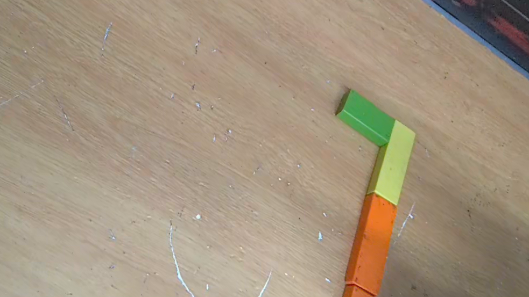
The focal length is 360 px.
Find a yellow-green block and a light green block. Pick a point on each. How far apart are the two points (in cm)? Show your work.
Yellow-green block: pixel (395, 152), depth ≈ 38.8 cm
Light green block: pixel (355, 112), depth ≈ 38.3 cm
Gap in the image plane ≈ 5.9 cm
Depth gap = 38.8 − 38.3 = 0.5 cm
Distance = √(gap in the image plane² + depth gap²) = √(5.9² + 0.5²) = 5.9 cm
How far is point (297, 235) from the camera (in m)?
0.339
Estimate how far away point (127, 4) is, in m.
0.349
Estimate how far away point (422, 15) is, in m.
0.488
